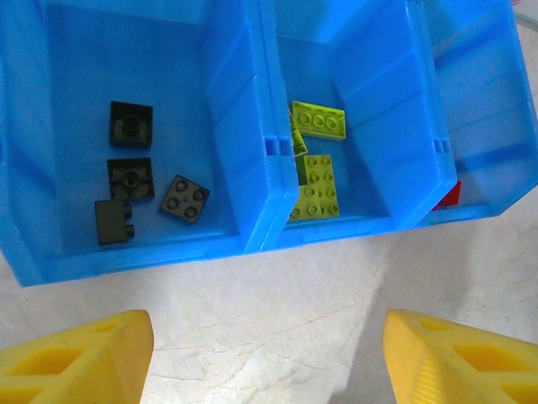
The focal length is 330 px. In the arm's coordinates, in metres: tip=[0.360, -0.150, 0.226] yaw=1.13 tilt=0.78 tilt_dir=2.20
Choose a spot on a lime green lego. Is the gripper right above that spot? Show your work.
Lime green lego: pixel (316, 121)
Where the gripper would land: (161, 292)
Error right in the image ≈ 0.146 m
Error up in the image ≈ 0.172 m
Image right, in the arm's axes = (cos(yaw), sin(yaw)) = (cos(1.13), sin(1.13)) = (0.427, 0.904)
Image up, in the arm's axes = (-sin(yaw), cos(yaw)) = (-0.904, 0.427)
Move = error right * image right + error up * image up = 0.146 * (0.427, 0.904) + 0.172 * (-0.904, 0.427) = (-0.093, 0.205) m
Target = tip + move = (0.360, -0.150) + (-0.093, 0.205) = (0.267, 0.055) m
Length of the move = sqrt((-0.093)^2 + 0.205^2) = 0.225 m
Lined up (within 0.02 m)? 0.225 >= 0.02, so no
